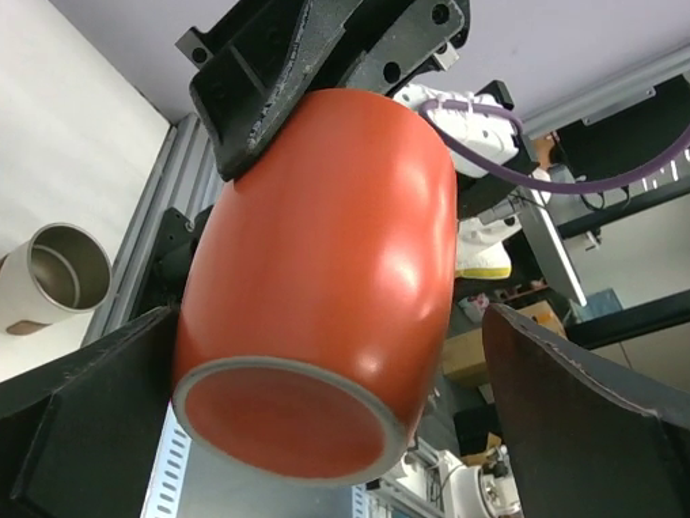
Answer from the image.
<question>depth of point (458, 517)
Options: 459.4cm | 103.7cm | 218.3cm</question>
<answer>103.7cm</answer>
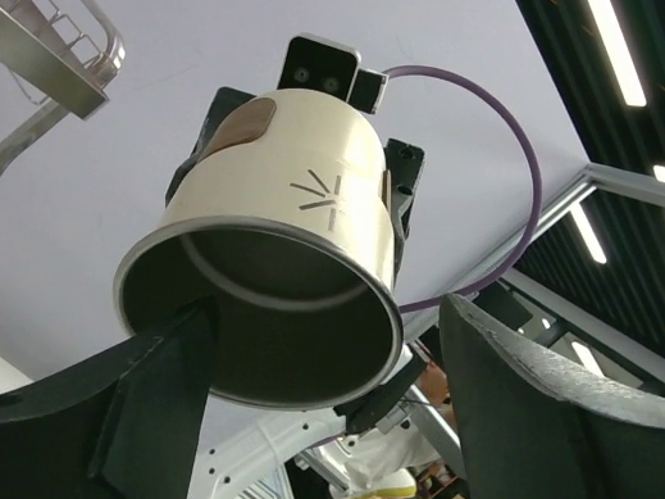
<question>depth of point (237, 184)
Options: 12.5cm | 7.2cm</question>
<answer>12.5cm</answer>
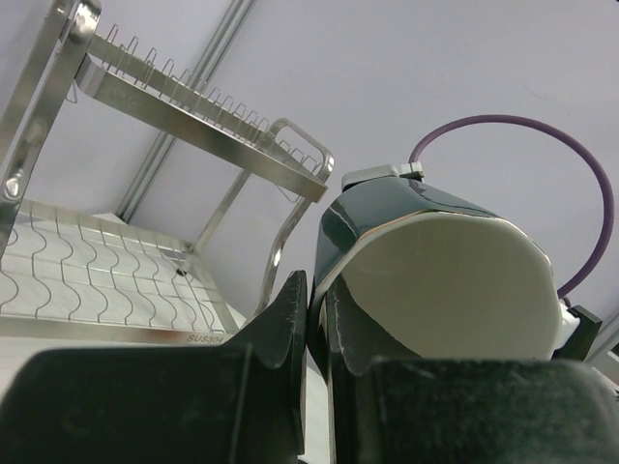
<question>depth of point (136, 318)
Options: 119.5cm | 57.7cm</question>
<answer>57.7cm</answer>
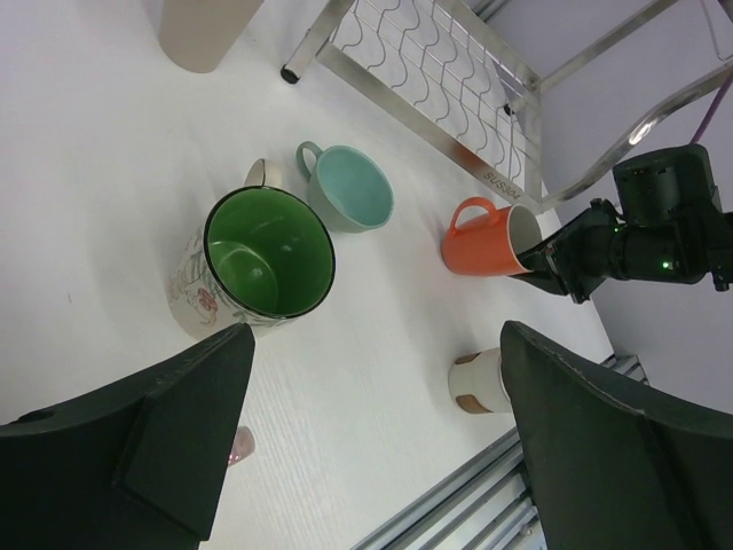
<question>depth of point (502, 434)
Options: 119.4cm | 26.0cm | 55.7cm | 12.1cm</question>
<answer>55.7cm</answer>
